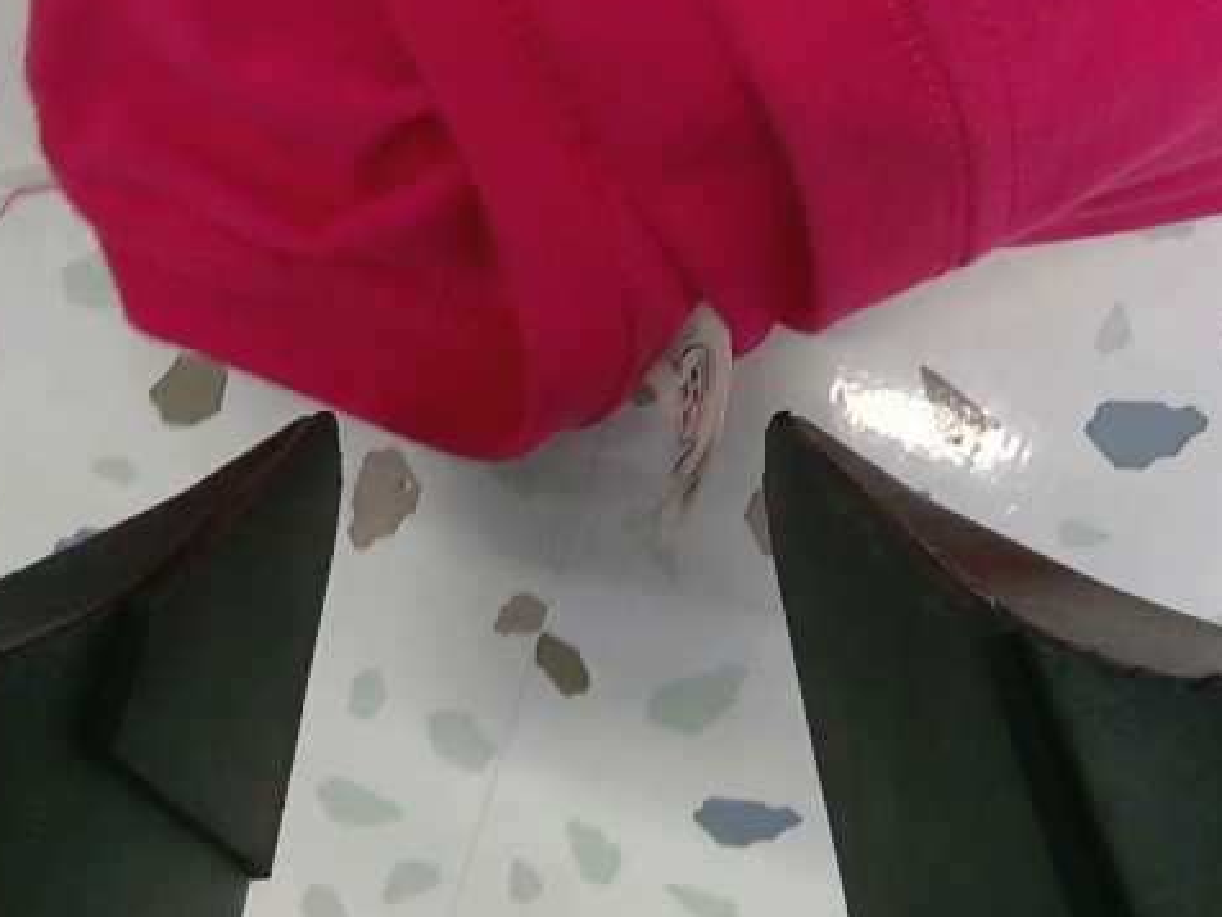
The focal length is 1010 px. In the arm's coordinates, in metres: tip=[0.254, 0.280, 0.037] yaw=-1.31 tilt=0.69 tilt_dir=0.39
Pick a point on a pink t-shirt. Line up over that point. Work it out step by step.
Pink t-shirt: pixel (483, 32)
Where the gripper would land: (550, 443)
Error right in the image ≈ -0.007 m
Error up in the image ≈ 0.058 m
Image right, in the arm's axes = (cos(yaw), sin(yaw)) = (cos(-1.31), sin(-1.31)) = (0.258, -0.966)
Image up, in the arm's axes = (-sin(yaw), cos(yaw)) = (0.966, 0.258)
Move = error right × image right + error up × image up = -0.007 × (0.258, -0.966) + 0.058 × (0.966, 0.258) = (0.054, 0.022) m
New position = tip + move = (0.254, 0.280) + (0.054, 0.022) = (0.308, 0.302) m
Distance to move = √(0.054² + 0.022²) = 0.058 m
Lined up to begin with (within 0.02 m)? 0.058 ≥ 0.02, so no
